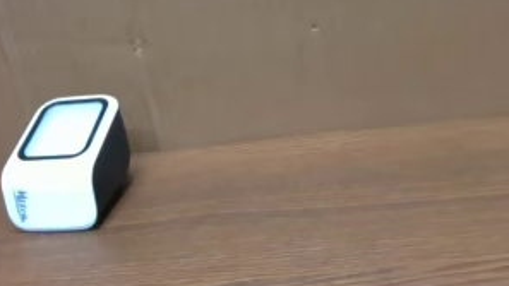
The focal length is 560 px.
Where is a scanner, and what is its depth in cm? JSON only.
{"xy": [62, 161], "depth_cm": 49.3}
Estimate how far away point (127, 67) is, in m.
0.614
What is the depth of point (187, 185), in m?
0.555
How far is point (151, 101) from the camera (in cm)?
62.9
